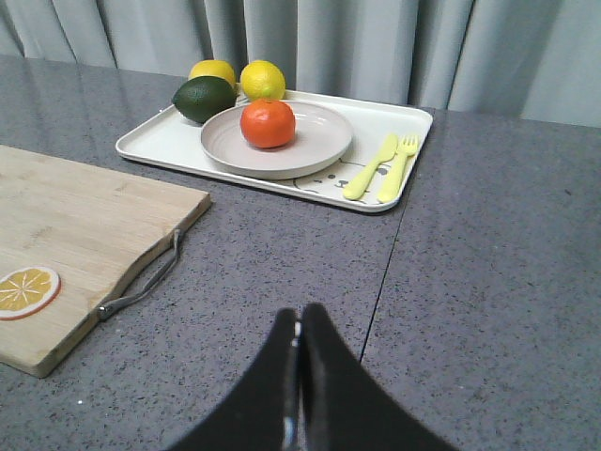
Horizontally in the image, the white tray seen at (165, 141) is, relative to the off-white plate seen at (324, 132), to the left.
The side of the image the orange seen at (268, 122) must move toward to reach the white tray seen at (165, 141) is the left.
